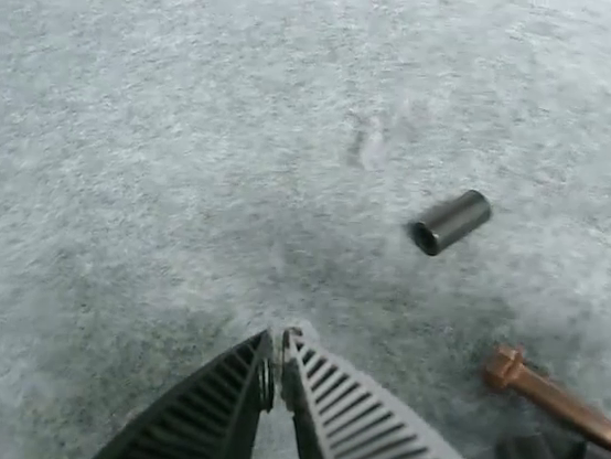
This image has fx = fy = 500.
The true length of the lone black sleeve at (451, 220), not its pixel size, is 1.5 inches.
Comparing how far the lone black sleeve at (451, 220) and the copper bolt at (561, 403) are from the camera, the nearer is the copper bolt.
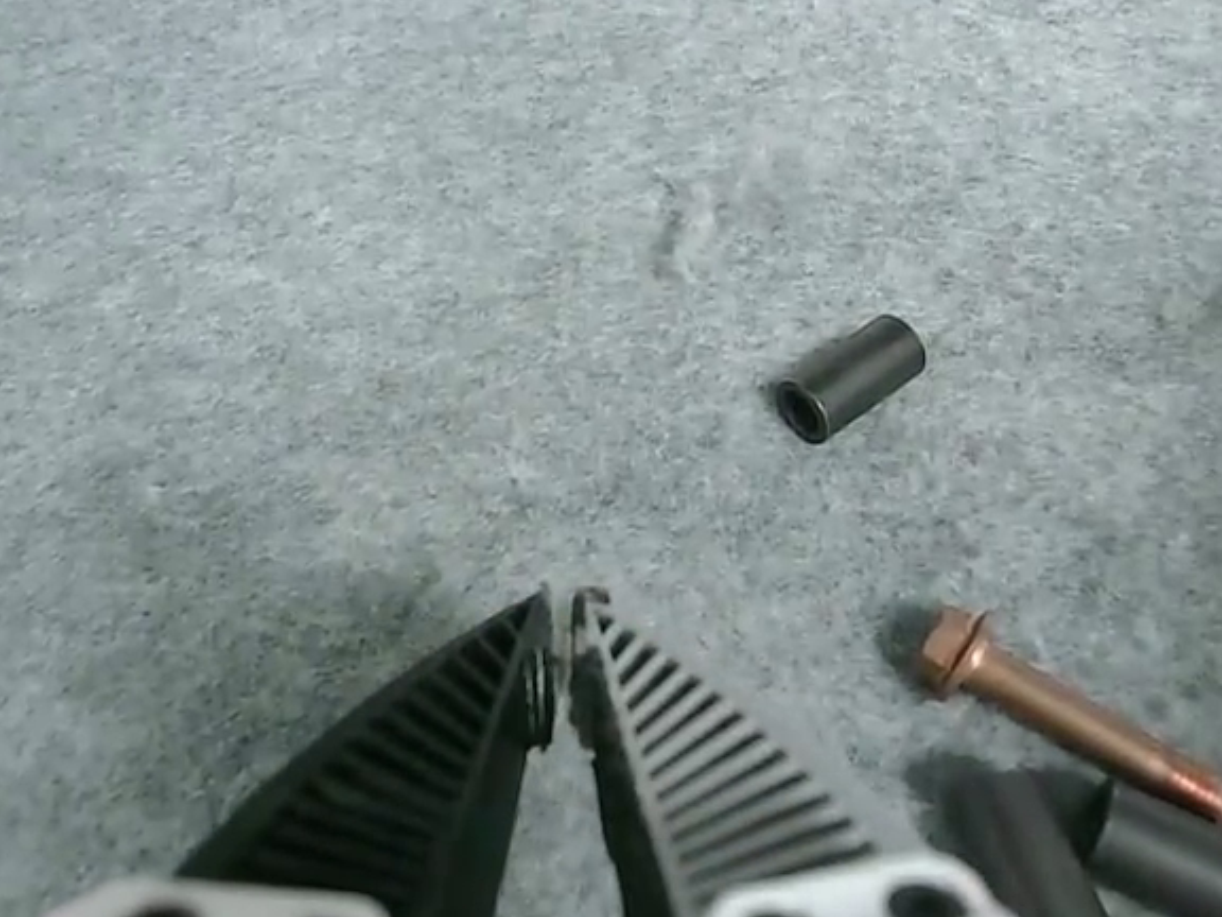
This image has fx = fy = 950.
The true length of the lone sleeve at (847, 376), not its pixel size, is 1.5 inches.
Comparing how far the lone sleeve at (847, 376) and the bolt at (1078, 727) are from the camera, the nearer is the bolt.
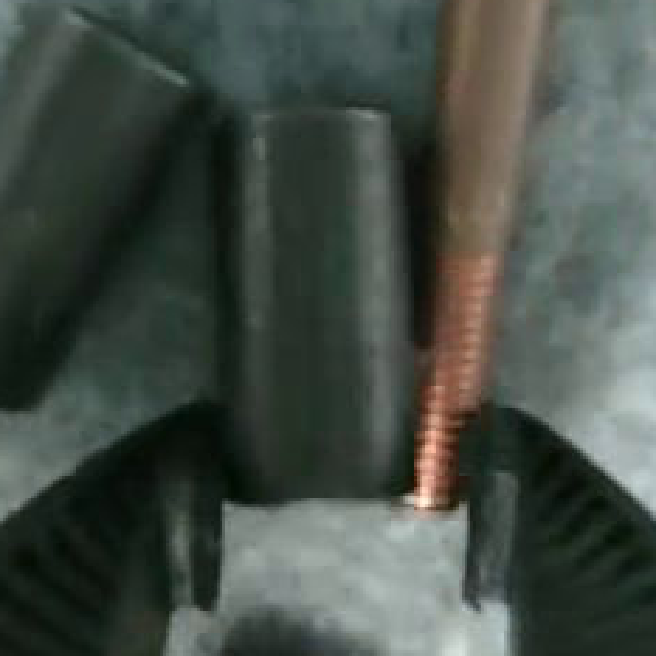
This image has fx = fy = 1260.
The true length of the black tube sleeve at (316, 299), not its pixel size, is 1.3 inches.
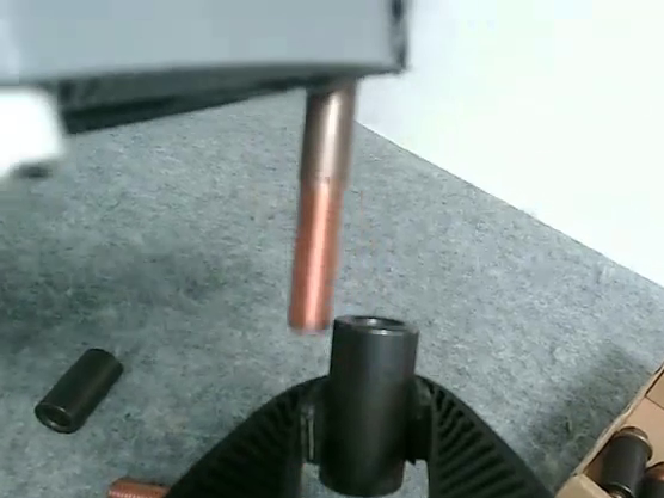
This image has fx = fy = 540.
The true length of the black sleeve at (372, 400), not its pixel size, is 1.5 inches.
